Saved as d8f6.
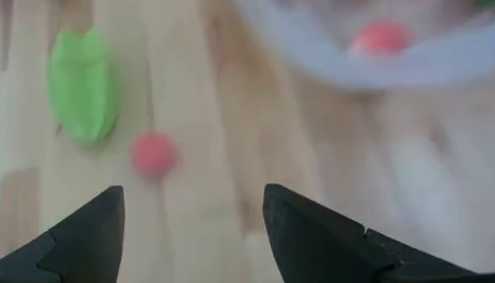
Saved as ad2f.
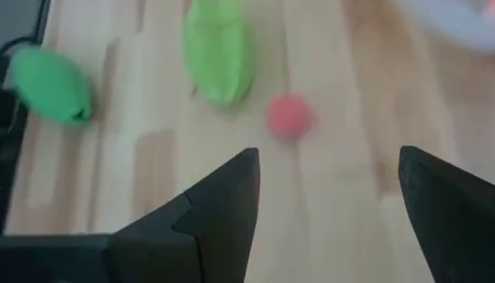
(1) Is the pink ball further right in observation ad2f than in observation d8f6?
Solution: Yes
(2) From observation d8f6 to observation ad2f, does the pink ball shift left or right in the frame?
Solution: Right
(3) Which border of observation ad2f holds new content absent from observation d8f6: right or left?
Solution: Left
